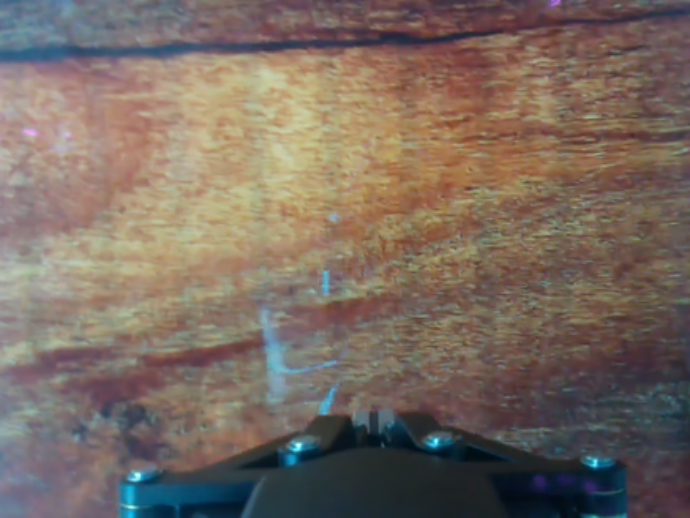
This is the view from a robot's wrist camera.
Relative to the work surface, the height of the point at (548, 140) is 0.0 in.
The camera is 14.3 in above the work surface.
